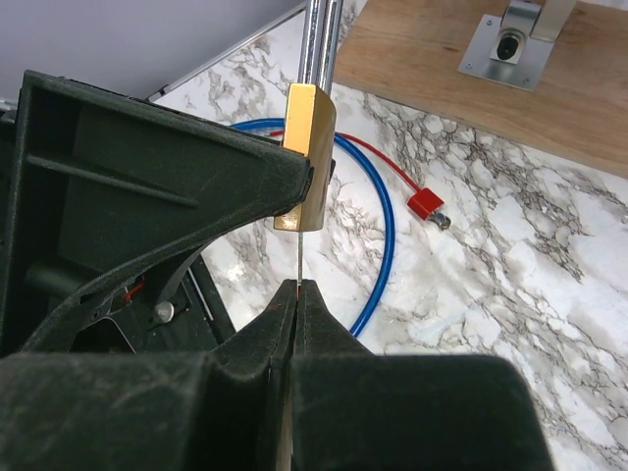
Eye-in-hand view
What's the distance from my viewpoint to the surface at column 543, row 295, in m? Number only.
0.429
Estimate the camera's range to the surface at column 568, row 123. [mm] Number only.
467
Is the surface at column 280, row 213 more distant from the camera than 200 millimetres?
No
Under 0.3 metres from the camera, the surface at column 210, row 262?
No
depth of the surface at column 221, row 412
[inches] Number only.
1.6
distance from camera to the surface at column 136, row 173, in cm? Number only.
11.8
